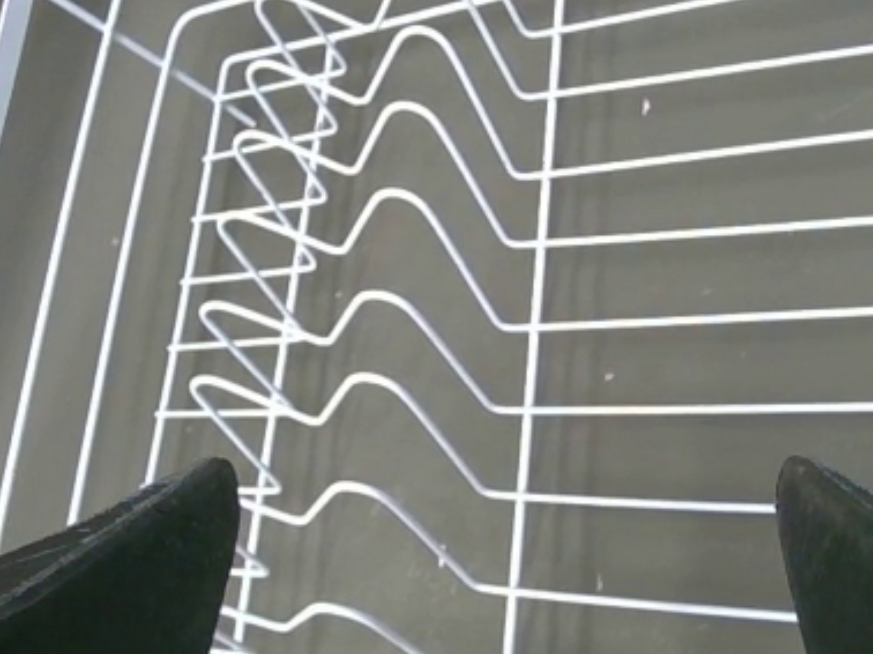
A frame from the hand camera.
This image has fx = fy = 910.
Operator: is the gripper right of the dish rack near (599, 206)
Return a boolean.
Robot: false
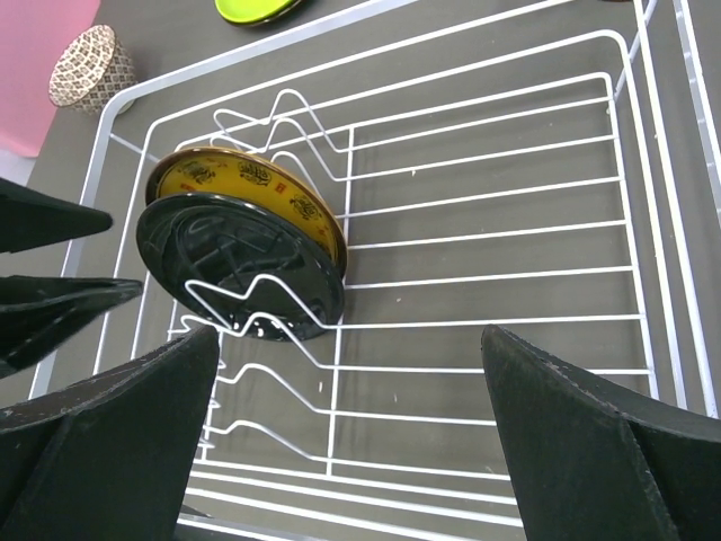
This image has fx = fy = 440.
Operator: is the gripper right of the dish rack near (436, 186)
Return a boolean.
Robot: false
